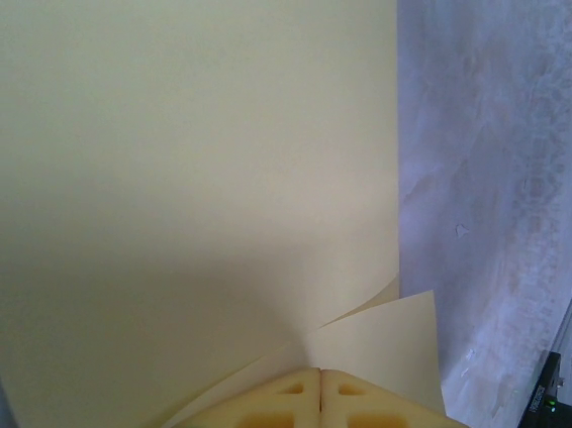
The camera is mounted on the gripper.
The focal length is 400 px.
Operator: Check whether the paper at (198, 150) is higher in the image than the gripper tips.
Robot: Yes.
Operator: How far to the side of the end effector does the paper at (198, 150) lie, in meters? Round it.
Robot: About 0.02 meters left.
